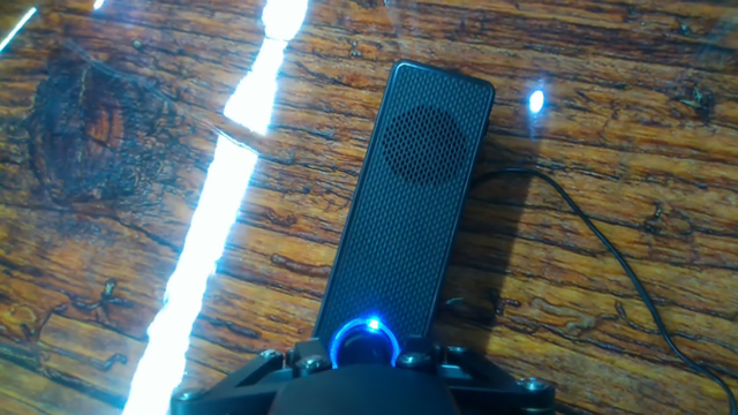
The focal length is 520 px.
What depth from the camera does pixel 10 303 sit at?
36.7 centimetres

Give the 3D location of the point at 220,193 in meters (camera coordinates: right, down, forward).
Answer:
(-0.104, -0.007, 0.356)

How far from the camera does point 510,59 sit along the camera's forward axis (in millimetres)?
339

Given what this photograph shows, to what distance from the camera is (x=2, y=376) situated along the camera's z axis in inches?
14.17

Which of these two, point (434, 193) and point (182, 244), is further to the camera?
point (182, 244)

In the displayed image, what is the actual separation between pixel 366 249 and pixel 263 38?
0.607 ft

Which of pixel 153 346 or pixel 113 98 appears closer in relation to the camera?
pixel 153 346

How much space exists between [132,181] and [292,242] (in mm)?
125

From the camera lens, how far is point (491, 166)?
1.085ft

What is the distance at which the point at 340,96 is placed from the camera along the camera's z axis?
0.353 meters

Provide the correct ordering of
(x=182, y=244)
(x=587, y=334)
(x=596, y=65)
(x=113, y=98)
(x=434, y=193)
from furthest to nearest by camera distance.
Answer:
(x=113, y=98)
(x=182, y=244)
(x=596, y=65)
(x=587, y=334)
(x=434, y=193)

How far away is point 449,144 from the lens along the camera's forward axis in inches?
10.86

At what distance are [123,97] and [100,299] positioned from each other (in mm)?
144

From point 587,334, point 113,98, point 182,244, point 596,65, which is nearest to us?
point 587,334

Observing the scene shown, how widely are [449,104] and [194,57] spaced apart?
0.201m

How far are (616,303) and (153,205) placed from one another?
30.5cm

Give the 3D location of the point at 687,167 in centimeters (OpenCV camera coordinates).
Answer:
(18.8, -2.1, 31.3)

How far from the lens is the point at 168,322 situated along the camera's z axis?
0.348 m

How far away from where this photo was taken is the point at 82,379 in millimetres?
351

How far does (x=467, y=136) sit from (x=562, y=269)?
0.107 metres

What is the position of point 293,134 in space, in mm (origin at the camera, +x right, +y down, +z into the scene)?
(-54, -47, 355)

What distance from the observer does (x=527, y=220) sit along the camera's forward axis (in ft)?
1.057

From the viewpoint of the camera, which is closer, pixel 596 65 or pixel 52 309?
pixel 596 65
